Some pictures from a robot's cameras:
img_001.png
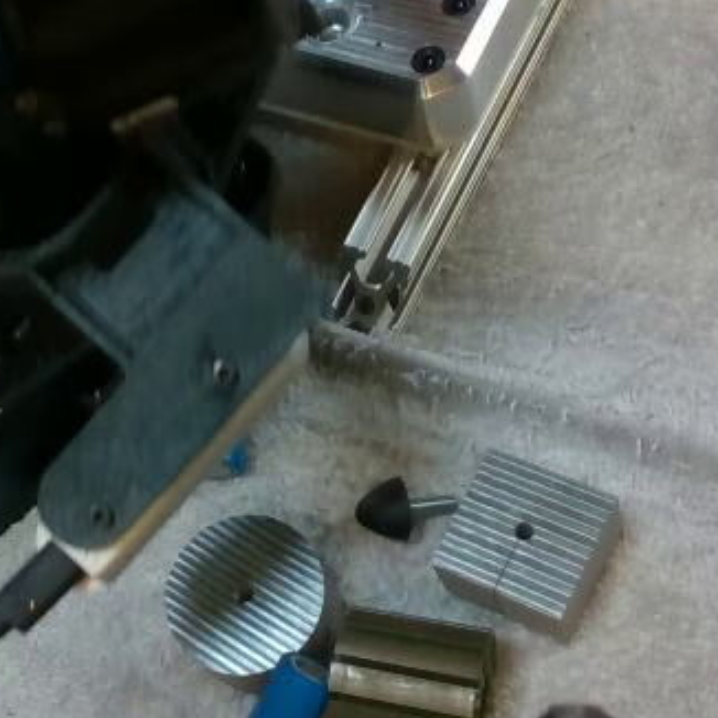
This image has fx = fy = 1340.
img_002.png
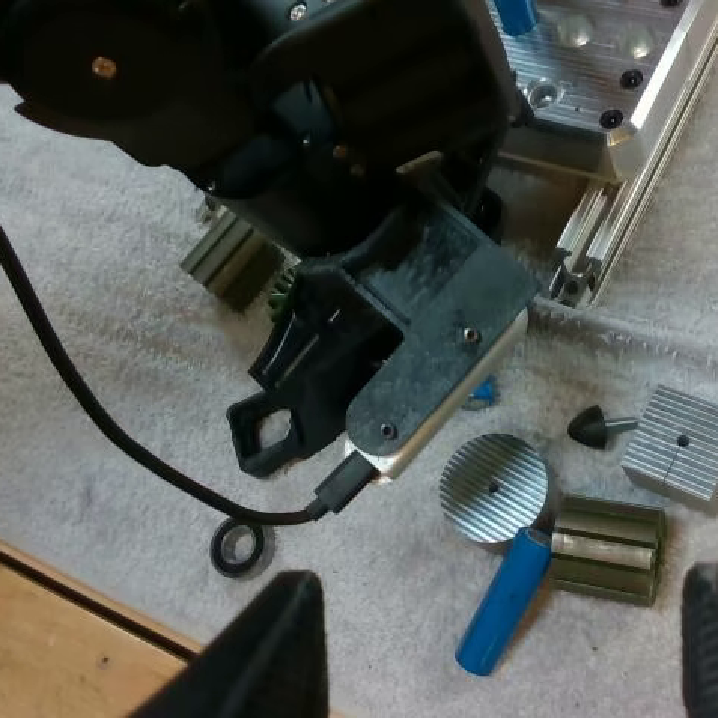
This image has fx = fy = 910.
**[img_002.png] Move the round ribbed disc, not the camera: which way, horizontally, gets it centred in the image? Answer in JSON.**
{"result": "left"}

